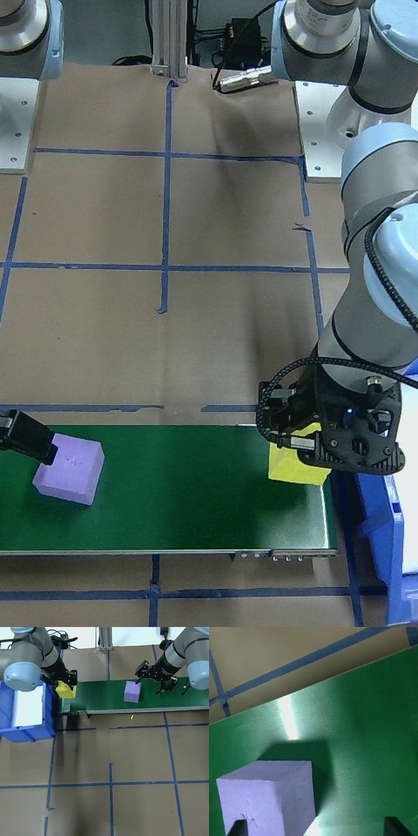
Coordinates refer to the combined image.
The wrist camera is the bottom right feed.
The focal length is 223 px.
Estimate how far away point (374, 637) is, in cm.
23.1
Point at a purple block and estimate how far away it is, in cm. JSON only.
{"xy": [271, 807], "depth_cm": 17.2}
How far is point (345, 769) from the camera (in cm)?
20.1
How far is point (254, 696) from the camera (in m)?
0.300
